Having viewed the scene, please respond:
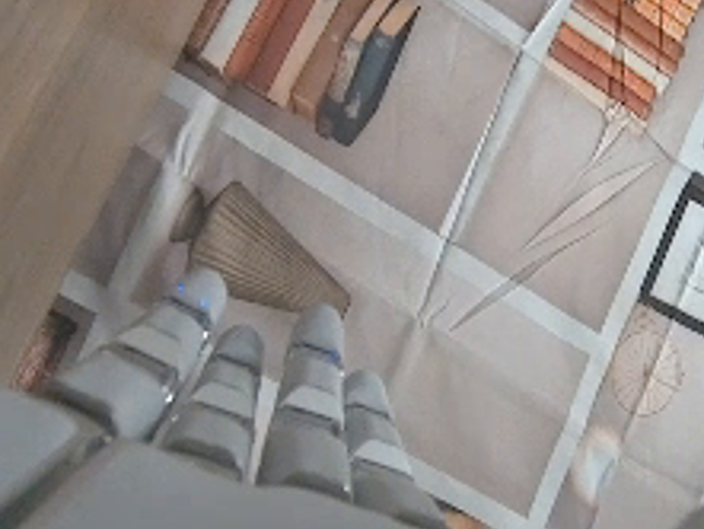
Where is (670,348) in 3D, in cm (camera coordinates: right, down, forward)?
(27.0, 6.6, 57.2)

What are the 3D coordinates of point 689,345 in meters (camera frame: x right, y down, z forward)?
(0.288, 0.064, 0.575)

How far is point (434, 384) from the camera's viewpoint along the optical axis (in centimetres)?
54.2

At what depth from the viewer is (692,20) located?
1.978 ft

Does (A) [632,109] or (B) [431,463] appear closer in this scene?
(B) [431,463]

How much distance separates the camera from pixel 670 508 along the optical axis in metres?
0.558

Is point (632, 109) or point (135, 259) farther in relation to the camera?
point (632, 109)

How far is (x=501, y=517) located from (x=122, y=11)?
41.3 centimetres

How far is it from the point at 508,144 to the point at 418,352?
170 mm

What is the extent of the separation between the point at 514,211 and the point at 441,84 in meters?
0.109

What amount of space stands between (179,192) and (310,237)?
0.320 feet

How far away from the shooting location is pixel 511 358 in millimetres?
552

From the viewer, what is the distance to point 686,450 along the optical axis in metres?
0.565

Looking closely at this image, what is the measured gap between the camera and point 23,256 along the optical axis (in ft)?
1.287

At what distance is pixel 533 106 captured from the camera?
1.887 ft

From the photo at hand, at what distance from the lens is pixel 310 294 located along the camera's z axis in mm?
535

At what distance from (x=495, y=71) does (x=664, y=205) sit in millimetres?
176

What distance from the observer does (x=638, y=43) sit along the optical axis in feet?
1.948

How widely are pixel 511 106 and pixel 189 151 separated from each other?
252mm

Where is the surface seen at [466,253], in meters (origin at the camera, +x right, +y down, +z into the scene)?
(0.093, -0.007, 0.555)
